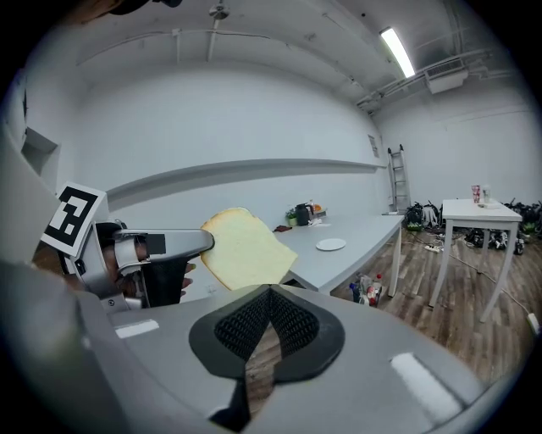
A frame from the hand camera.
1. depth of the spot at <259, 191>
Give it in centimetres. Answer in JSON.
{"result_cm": 131.6}
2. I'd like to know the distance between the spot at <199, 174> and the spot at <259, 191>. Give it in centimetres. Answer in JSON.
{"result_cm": 61.7}
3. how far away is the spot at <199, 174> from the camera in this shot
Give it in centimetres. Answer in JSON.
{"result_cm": 108.5}
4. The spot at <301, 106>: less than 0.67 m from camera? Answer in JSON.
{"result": false}
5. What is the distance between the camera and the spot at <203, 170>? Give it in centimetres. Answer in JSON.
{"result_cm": 108.5}
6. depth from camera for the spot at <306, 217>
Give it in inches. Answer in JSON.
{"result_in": 48.8}
